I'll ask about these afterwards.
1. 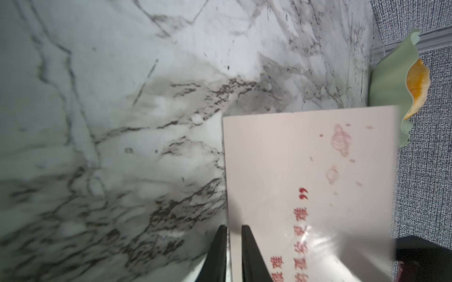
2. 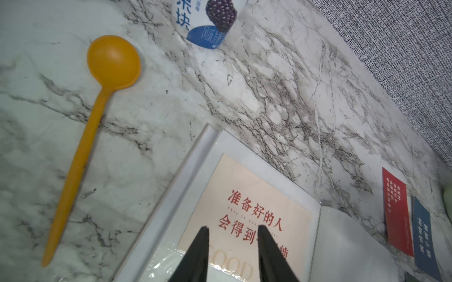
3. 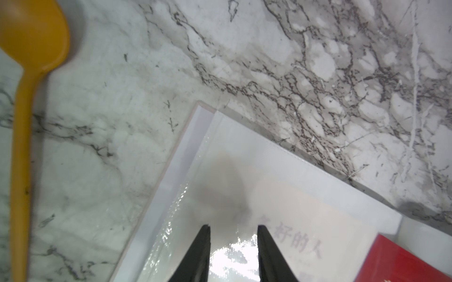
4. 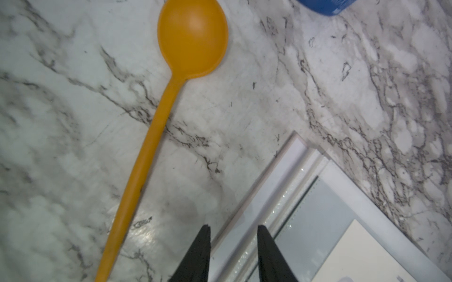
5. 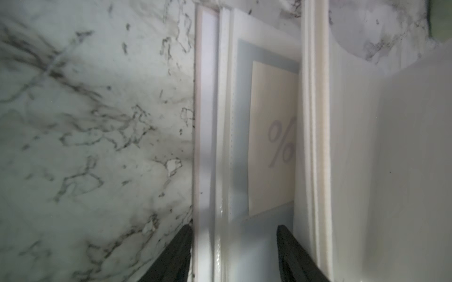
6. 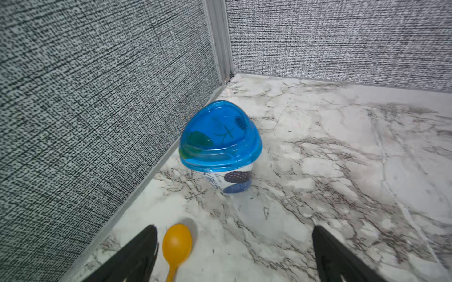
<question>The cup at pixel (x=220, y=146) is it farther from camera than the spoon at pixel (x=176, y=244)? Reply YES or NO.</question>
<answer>NO.</answer>
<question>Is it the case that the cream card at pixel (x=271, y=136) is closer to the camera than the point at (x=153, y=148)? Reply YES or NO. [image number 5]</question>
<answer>NO.</answer>
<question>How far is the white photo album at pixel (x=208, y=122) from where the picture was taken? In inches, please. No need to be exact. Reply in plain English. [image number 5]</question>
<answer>I'd say 4 inches.</answer>
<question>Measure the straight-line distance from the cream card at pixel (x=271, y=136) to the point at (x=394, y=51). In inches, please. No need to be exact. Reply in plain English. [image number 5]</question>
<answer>Roughly 11 inches in a straight line.</answer>
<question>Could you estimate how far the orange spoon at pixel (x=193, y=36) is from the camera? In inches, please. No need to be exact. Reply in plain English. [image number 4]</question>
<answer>Depth: 4 inches.</answer>
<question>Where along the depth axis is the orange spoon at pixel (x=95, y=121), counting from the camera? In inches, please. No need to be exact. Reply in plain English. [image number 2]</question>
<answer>Around 5 inches.</answer>
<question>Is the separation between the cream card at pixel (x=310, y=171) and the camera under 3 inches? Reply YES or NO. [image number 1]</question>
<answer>NO.</answer>
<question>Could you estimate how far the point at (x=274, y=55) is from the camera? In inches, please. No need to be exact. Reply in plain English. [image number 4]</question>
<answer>5 inches or so.</answer>
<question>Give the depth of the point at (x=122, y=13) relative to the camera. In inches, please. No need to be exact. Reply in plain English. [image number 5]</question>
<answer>Close to 3 inches.</answer>
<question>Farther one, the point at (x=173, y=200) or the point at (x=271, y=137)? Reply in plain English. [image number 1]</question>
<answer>The point at (x=271, y=137) is further.</answer>
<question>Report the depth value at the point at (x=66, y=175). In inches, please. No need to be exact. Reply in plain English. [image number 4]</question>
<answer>Close to 3 inches.</answer>
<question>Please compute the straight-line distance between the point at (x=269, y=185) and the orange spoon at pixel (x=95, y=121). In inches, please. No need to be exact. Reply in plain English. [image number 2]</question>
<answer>Just about 7 inches.</answer>
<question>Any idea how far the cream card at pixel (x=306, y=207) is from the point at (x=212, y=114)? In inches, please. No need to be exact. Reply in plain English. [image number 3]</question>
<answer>Around 4 inches, point to point.</answer>
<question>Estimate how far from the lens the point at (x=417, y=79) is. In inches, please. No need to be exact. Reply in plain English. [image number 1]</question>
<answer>Its depth is about 11 inches.</answer>
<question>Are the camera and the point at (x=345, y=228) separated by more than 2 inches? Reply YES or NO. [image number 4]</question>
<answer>YES.</answer>
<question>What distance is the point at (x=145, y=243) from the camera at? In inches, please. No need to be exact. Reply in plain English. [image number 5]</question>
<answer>The depth is 3 inches.</answer>
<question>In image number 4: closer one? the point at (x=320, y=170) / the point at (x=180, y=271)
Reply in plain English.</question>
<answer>The point at (x=180, y=271) is closer.</answer>
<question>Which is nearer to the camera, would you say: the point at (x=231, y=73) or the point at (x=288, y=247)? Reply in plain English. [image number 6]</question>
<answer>The nearer one is the point at (x=288, y=247).</answer>
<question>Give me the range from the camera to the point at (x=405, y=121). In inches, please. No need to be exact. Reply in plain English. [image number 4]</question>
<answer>6 inches, roughly.</answer>
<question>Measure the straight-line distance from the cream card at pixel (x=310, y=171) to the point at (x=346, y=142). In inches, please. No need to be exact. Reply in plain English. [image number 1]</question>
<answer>It's about 1 inch.</answer>
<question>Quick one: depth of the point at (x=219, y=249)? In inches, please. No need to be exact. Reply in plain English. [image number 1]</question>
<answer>Somewhere near 3 inches.</answer>
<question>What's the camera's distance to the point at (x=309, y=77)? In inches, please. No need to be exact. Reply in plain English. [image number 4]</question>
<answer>5 inches or so.</answer>
